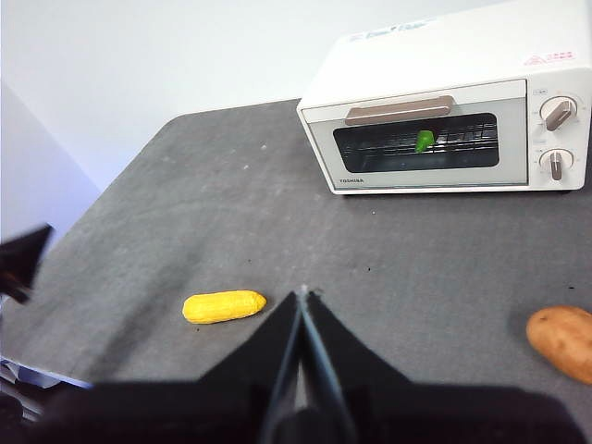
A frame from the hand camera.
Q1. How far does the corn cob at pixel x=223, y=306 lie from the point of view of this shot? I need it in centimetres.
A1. 61.1 cm

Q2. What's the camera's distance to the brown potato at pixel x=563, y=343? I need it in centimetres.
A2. 40.6 cm

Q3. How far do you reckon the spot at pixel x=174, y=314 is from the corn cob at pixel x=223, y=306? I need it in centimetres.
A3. 12.2 cm

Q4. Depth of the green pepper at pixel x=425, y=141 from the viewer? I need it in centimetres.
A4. 58.3 cm

